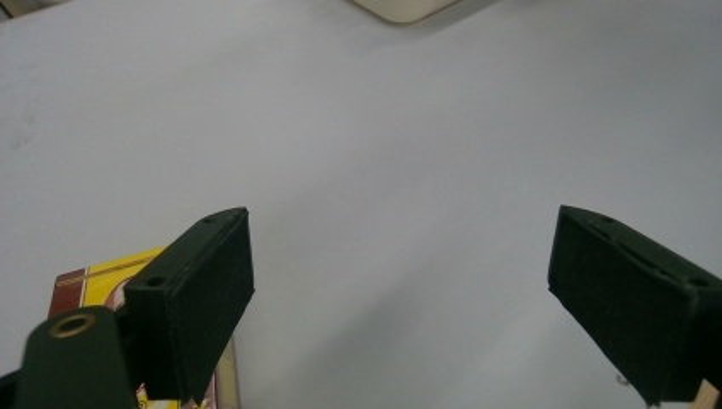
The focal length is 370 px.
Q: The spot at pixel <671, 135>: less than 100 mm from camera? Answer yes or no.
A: No
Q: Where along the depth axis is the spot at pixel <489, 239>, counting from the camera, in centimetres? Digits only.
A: 17.1
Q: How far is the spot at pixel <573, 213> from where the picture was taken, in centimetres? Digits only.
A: 8.9
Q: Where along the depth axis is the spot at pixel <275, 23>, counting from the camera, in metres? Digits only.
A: 0.298
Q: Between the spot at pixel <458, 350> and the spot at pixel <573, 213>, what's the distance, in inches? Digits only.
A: 3.1
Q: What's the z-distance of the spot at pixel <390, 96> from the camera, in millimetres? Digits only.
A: 235
